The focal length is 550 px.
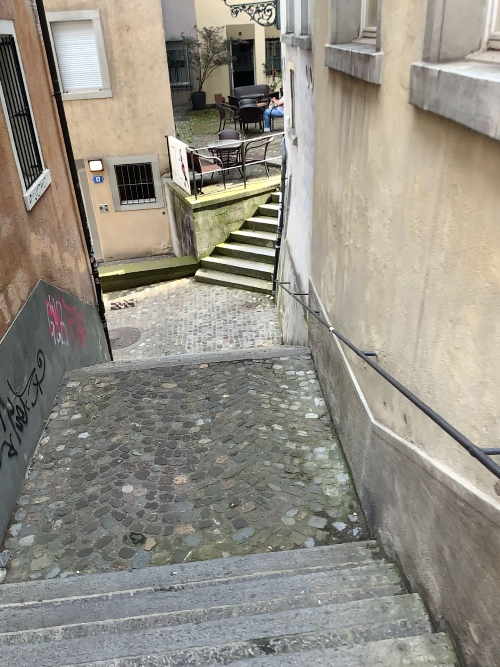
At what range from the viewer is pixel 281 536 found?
3430 millimetres

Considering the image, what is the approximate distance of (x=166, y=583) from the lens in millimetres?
2955

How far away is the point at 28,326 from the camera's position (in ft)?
14.6

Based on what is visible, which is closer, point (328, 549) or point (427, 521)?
point (427, 521)

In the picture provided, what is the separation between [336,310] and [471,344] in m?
2.19

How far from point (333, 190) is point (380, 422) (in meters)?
1.66

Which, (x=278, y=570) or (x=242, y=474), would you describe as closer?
(x=278, y=570)

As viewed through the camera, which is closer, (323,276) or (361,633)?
(361,633)

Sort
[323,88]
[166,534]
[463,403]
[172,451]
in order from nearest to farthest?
[463,403] < [166,534] < [323,88] < [172,451]

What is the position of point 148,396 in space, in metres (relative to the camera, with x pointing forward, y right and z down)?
(4.93, -0.90, 0.62)

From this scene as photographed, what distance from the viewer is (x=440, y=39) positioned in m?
2.04

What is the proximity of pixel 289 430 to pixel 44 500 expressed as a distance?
1.88 meters

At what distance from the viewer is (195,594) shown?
9.25 ft

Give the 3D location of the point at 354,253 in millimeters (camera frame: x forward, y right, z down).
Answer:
(3408, 649, -453)

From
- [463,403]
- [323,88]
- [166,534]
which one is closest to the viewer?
[463,403]

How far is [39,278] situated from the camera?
4910 mm

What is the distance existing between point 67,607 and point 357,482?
1.91m

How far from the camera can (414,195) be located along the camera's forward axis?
228 cm

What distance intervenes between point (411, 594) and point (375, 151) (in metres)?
2.16

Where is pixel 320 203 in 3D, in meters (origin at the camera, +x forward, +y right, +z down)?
(4.25, 0.55, -0.95)

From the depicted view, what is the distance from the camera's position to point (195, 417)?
15.2 feet

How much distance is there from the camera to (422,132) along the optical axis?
2.14 metres

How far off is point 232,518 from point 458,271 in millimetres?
2385
